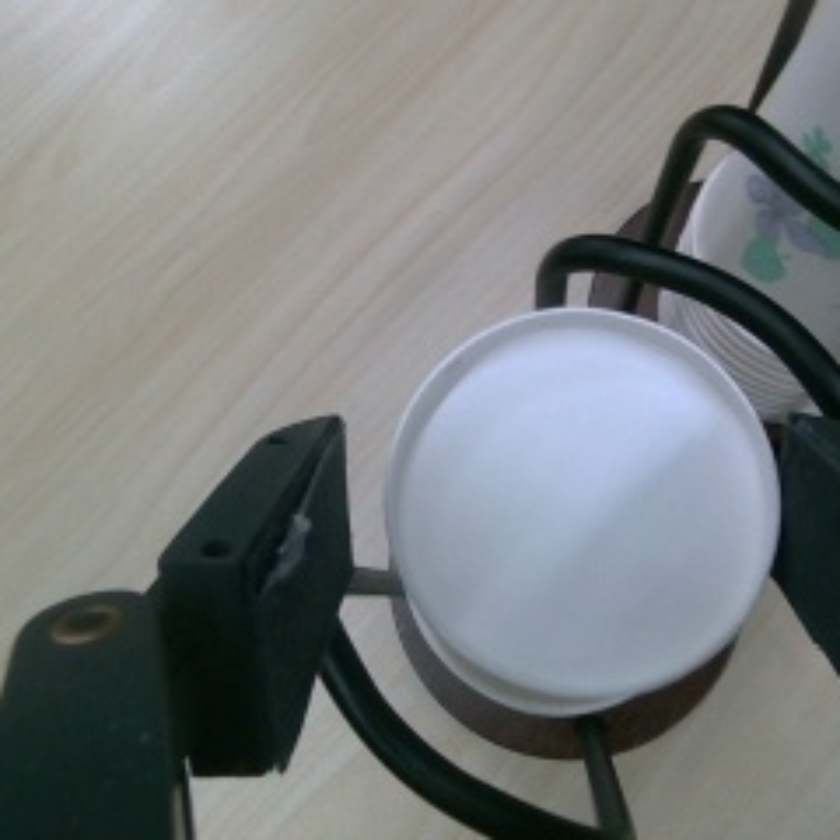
- Does the top cup fit in 4 inches of space side to side?
- yes
- Tell me how far into the scene the top cup sits, measured from the camera. Don't use digits.
- four inches
